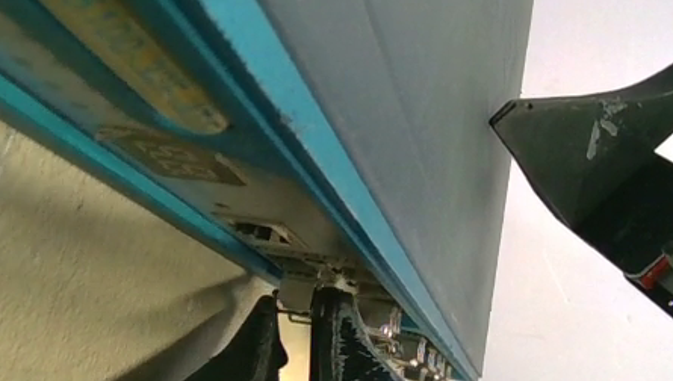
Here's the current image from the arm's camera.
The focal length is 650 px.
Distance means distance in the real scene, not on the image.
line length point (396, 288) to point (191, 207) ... 4.2 centimeters
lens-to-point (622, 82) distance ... 66.2 centimeters
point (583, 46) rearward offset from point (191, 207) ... 55.9 centimeters
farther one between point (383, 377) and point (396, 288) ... point (396, 288)
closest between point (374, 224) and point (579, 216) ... point (374, 224)
